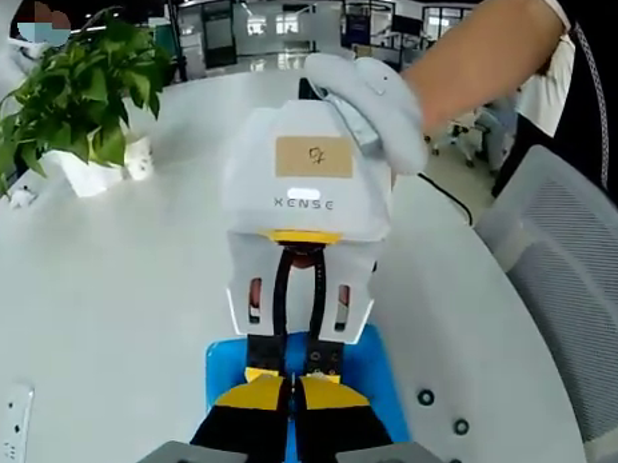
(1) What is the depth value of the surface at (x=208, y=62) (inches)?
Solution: About 178.9 inches
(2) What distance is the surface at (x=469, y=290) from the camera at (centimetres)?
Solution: About 27.8 centimetres
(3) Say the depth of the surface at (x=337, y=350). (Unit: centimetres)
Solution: About 15.4 centimetres
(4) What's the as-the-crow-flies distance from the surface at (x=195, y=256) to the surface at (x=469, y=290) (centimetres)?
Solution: About 32.0 centimetres
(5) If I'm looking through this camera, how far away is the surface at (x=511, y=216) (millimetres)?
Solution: About 320 millimetres
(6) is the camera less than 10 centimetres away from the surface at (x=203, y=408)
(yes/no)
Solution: No
